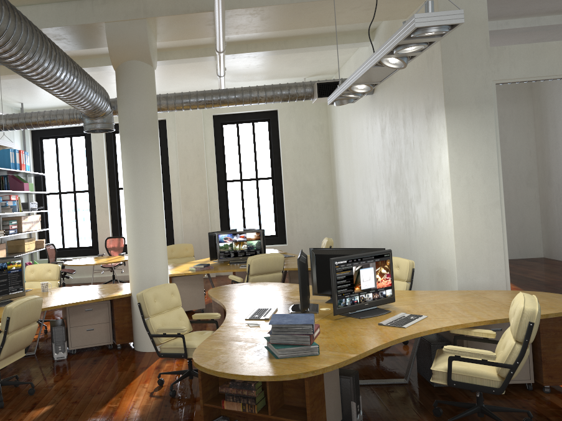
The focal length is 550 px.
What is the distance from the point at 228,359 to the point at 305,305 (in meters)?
1.43

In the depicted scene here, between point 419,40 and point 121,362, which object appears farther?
point 121,362

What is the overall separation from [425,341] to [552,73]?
353 cm

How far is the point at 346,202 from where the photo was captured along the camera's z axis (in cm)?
1239

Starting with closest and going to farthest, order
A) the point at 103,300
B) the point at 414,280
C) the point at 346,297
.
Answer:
the point at 346,297 → the point at 103,300 → the point at 414,280

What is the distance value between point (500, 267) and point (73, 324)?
518cm

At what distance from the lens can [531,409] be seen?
16.4ft

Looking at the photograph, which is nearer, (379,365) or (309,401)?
(309,401)

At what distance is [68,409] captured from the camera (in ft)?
16.2

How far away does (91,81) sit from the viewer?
7265 millimetres

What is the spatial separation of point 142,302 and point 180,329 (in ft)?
1.73

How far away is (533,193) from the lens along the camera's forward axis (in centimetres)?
1423

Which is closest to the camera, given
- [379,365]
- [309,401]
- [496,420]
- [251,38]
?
[309,401]

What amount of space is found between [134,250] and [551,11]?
7.47 meters

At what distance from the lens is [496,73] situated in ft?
22.7

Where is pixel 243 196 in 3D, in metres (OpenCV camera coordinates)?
(-0.95, -0.36, 13.86)

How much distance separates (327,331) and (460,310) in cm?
137

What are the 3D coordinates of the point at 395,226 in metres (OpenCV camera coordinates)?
(1.73, 0.24, 9.07)

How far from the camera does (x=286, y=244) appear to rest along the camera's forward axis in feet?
45.3

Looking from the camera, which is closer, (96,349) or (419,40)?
(419,40)

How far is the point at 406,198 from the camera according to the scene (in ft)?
27.8

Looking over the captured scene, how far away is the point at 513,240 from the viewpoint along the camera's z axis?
1422cm

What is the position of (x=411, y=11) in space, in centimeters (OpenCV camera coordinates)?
(166, -258, 757)
